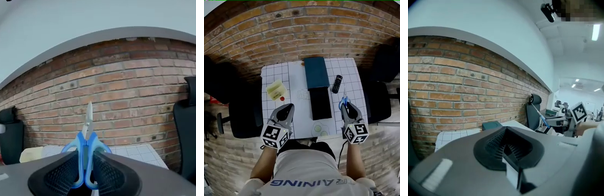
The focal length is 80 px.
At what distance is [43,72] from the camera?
0.58 meters

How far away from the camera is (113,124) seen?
1.623ft

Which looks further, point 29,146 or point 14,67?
point 29,146

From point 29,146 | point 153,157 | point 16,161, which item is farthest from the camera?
point 29,146

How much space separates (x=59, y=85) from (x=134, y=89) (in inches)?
19.50

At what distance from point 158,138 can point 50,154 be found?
0.74m

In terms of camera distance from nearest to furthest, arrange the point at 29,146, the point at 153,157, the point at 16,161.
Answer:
the point at 153,157 → the point at 16,161 → the point at 29,146

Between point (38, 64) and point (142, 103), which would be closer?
point (142, 103)

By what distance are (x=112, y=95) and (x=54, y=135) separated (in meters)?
0.53

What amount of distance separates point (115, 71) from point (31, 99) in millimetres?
707

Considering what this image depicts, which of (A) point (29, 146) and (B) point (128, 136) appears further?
(A) point (29, 146)

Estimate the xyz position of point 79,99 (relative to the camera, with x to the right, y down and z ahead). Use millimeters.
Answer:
(-122, 7, 530)

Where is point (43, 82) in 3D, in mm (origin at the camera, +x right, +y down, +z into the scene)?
(-429, -138, 575)

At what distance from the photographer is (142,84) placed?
482mm

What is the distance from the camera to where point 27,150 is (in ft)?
0.97

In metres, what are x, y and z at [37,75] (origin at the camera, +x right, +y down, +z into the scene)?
(-0.494, -0.209, 0.585)

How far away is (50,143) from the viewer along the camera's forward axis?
0.55 meters

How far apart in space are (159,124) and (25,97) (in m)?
1.09

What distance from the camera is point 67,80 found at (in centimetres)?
54.5

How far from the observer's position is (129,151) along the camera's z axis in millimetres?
416

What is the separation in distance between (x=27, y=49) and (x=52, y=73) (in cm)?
28.0

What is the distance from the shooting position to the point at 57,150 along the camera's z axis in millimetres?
477

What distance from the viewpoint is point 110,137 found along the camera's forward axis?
0.49 metres
